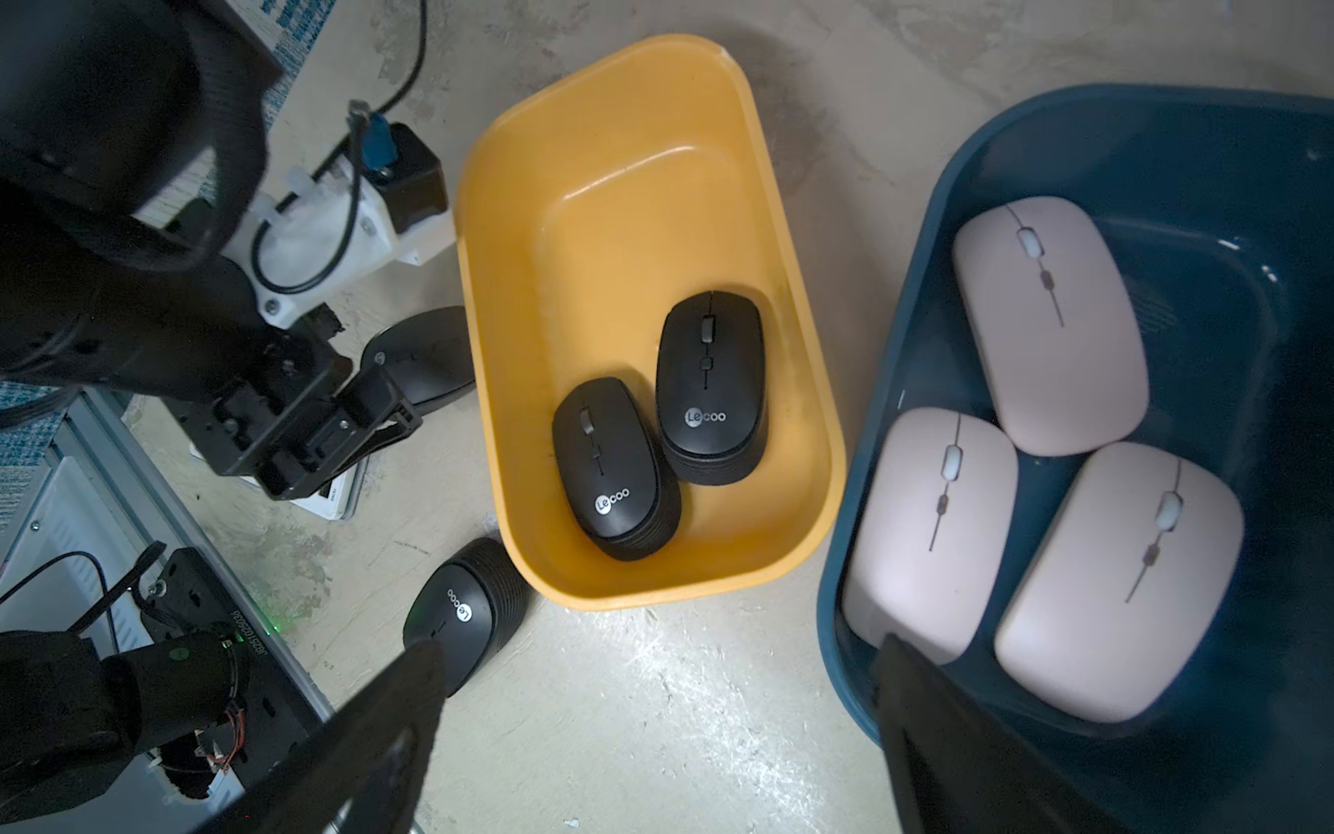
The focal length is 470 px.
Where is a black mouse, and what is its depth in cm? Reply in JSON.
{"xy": [618, 479], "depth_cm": 25.0}
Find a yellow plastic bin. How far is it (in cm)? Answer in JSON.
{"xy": [618, 210], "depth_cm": 30.3}
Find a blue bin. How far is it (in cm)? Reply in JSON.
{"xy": [1197, 175], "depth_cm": 18.9}
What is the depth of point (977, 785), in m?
0.068
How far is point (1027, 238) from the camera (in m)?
0.208
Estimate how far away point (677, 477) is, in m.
0.260
